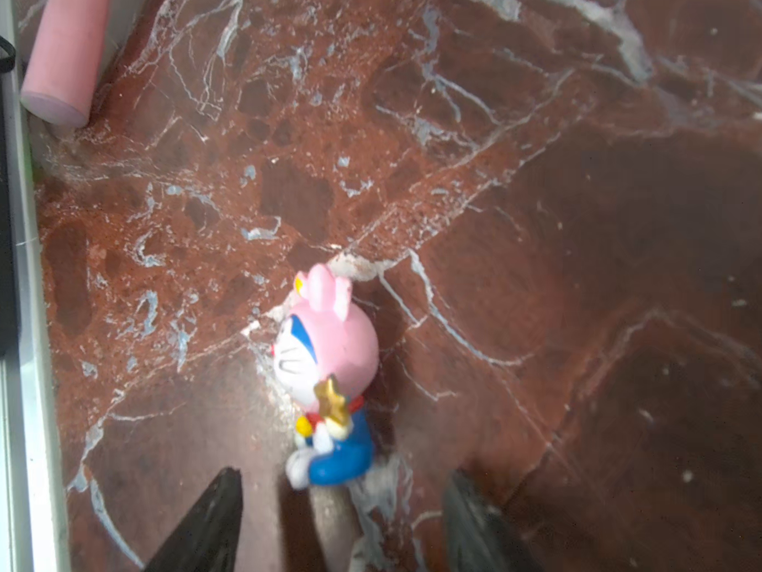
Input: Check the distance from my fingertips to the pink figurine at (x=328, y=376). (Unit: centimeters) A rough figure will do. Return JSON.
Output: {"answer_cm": 3}
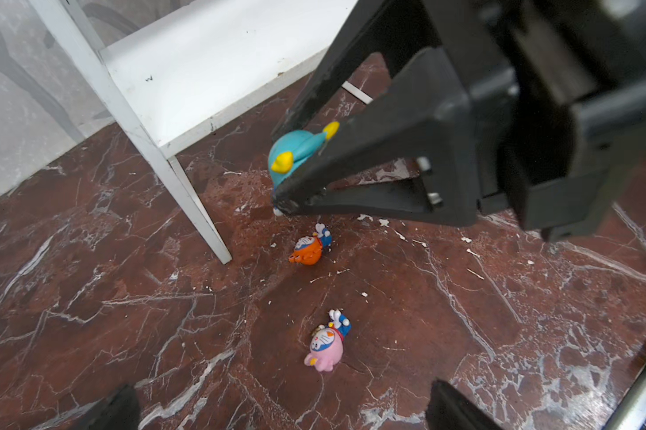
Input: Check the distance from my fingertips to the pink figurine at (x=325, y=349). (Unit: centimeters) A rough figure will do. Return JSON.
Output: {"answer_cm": 17}
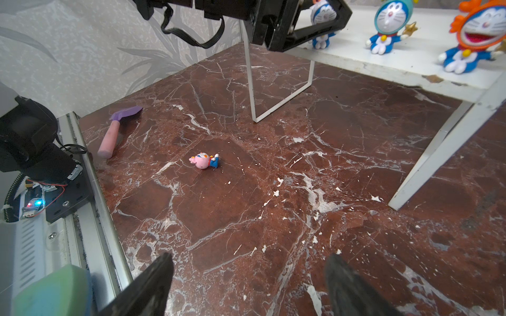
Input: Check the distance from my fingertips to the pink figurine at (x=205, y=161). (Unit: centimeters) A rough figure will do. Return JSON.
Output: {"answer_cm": 24}
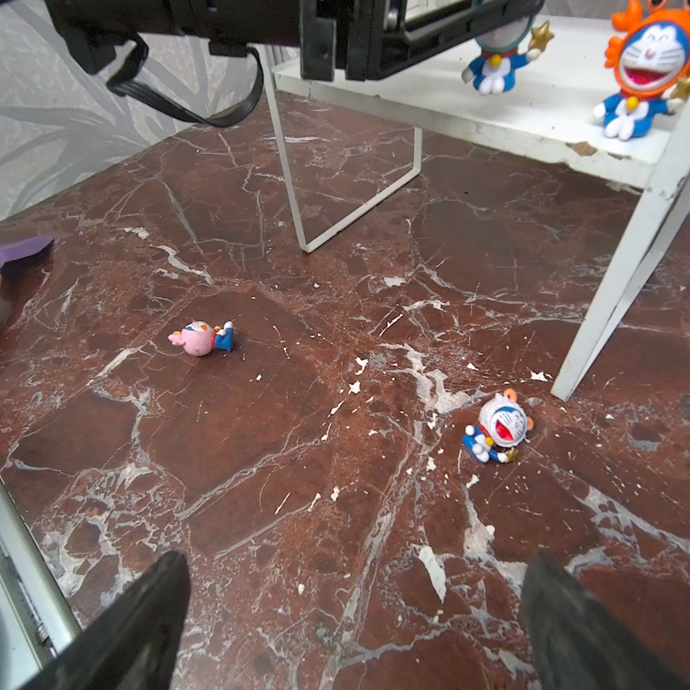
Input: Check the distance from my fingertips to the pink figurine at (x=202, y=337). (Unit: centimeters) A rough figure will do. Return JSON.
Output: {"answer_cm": 28}
